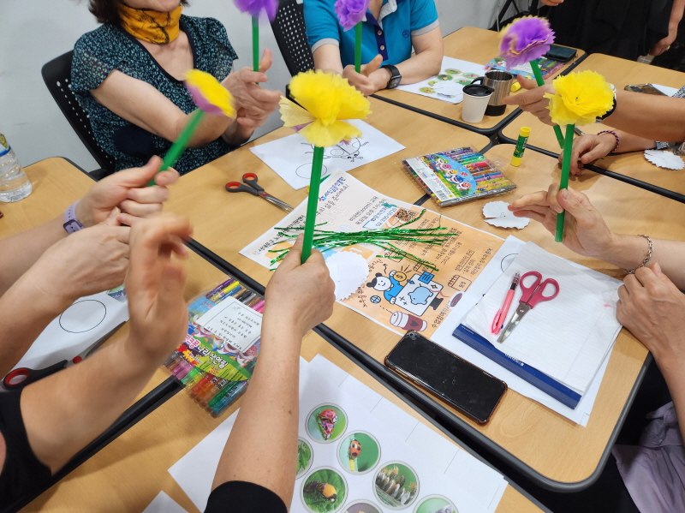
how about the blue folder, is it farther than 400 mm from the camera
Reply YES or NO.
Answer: YES
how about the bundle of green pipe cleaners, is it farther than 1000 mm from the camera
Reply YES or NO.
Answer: NO
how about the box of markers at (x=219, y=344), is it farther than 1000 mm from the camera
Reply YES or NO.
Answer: NO
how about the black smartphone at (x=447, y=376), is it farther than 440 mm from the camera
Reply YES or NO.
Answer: YES
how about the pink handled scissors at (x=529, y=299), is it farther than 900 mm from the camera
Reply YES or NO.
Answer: NO
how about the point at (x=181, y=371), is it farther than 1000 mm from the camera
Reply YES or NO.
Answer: NO
